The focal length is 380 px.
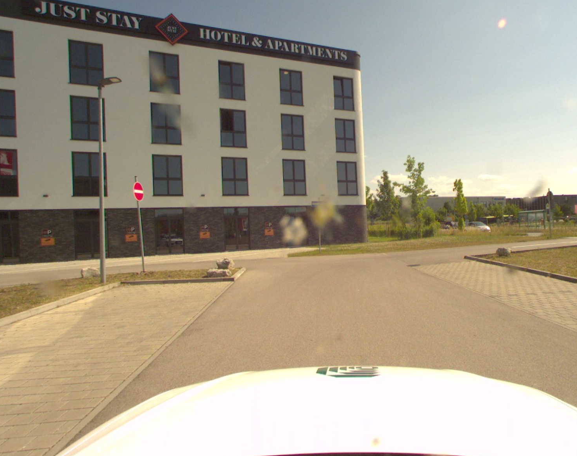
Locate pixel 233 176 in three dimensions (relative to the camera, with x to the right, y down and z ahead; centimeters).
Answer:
(-353, -346, 2615)

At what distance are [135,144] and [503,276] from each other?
853 inches

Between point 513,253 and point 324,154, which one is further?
point 324,154

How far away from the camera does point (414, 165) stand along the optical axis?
3044 cm

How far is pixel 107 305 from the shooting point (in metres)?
8.52

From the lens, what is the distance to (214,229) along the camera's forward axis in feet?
83.2

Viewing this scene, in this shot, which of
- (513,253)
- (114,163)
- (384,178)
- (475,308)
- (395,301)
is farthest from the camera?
(384,178)

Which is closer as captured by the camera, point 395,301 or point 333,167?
point 395,301

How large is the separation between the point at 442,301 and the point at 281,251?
16285mm

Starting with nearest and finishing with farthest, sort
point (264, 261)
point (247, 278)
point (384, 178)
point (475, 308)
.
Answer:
point (475, 308) < point (247, 278) < point (264, 261) < point (384, 178)

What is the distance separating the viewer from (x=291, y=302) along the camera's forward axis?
25.3 ft

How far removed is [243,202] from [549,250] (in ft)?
59.3

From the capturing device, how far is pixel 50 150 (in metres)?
23.0

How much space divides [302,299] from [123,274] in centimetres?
819

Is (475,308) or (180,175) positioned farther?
(180,175)

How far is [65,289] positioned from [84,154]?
50.6ft

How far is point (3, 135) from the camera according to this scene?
22.7 metres

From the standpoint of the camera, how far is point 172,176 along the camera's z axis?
25072 mm

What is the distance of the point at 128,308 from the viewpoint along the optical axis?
8026 mm

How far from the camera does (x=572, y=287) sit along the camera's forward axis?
7686 mm

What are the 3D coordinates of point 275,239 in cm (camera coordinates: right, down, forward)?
(-72, 79, 2644)

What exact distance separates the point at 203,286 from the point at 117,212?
15.5m

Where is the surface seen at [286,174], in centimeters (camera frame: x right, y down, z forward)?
(0, -378, 2728)
